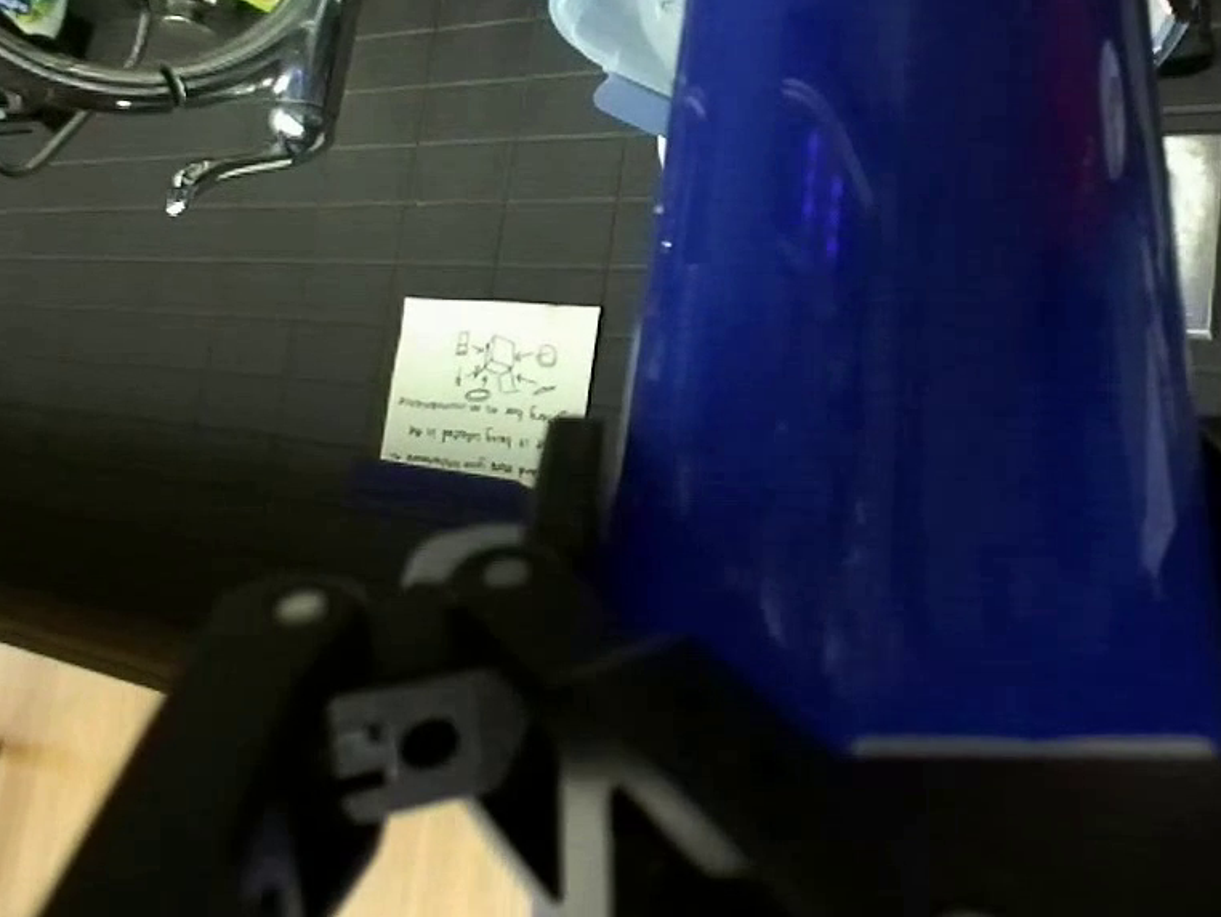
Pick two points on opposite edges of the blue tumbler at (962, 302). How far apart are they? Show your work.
True size ≈ 6.2 cm
Edge pixels: (644, 304), (1178, 301)
Size in the image = √((1178 − 644)² + (304 − 301)²) = 534 px
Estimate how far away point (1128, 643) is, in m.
0.115
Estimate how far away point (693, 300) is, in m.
0.138
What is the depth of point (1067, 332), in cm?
12.4
